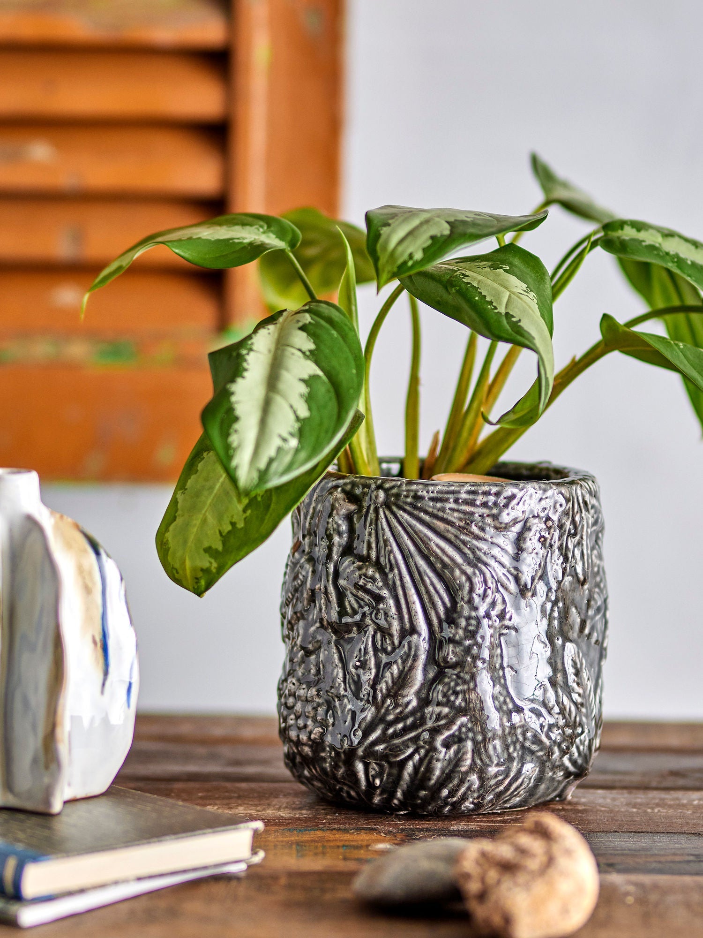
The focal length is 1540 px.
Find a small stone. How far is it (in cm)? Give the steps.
Position in the image: (411, 874)
Opposite edges: (353, 891), (467, 841)
Apparent size = sqrt((467 - 353)**2 + (891 - 841)**2) = 124 px
Actual size ~ 4.4 cm
Distance = focal length * actual size / apparent size = 1540 * 4.4 / 124 = 54.6 cm
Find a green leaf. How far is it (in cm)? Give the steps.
Position in the image: (211, 243)
Opposite edges: (94, 278), (295, 228)
Apparent size = sqrt((295 - 94)**2 + (278 - 228)**2) = 207 px
Actual size ~ 8.1 cm
Distance = focal length * actual size / apparent size = 1540 * 8.1 / 207 = 60.3 cm
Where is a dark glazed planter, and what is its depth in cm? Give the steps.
Position in the image: (444, 639)
Opposite edges: (365, 807), (523, 464)
Apparent size = sqrt((523 - 365)**2 + (807 - 464)**2) = 378 px
Actual size ~ 15.2 cm
Distance = focal length * actual size / apparent size = 1540 * 15.2 / 378 = 61.9 cm
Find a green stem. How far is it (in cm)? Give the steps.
Position in the image: (367, 373)
Opposite edges: (371, 472), (399, 283)
Apparent size = sqrt((399 - 371)**2 + (472 - 283)**2) = 191 px
Actual size ~ 7.9 cm
Distance = focal length * actual size / apparent size = 1540 * 7.9 / 191 = 63.7 cm
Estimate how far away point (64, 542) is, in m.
0.600
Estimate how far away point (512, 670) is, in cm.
61.7
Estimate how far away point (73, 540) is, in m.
0.603
